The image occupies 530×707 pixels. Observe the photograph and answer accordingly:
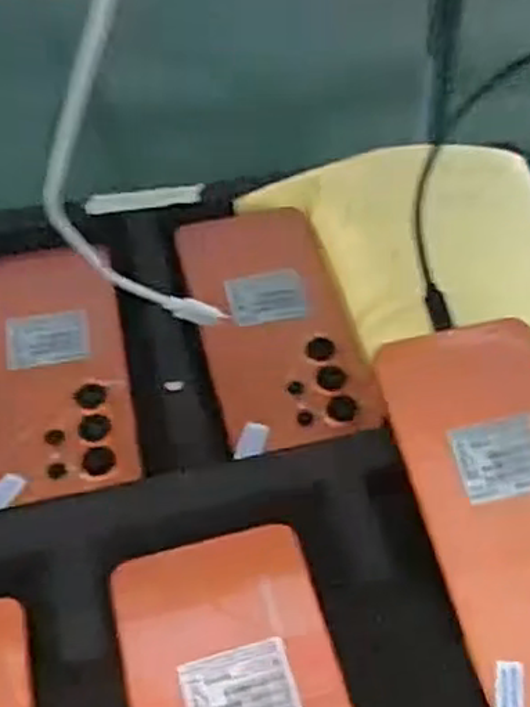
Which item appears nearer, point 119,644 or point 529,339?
point 119,644

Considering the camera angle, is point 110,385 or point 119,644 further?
point 110,385

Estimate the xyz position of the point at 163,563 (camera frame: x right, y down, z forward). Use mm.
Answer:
(-41, 86, 346)

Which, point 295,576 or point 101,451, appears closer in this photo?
point 295,576

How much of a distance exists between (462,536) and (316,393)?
0.127 metres

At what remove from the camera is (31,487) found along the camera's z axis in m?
0.408

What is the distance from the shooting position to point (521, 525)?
1.102 feet

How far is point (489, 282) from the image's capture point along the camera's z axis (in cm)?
46.1

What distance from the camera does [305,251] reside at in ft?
1.638

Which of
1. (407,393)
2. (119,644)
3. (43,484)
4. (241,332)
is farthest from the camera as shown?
(241,332)

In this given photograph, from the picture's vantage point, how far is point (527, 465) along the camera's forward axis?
1.146 ft

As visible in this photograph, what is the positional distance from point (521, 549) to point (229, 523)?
0.122 m

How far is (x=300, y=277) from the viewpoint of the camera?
0.483m

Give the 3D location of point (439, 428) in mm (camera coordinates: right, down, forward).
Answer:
(74, 32, 356)

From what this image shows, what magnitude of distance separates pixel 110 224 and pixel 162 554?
0.235 meters

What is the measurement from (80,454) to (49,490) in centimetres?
2.4

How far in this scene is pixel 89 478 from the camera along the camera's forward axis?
41.2 cm

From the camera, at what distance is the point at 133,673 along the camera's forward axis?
318 mm

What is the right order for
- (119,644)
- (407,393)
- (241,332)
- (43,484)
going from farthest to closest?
(241,332), (43,484), (407,393), (119,644)

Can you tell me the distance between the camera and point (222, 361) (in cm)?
45.3

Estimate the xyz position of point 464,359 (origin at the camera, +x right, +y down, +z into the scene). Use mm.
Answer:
(89, 2, 372)

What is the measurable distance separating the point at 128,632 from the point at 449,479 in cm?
14.2

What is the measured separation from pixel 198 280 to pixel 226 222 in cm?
4.9
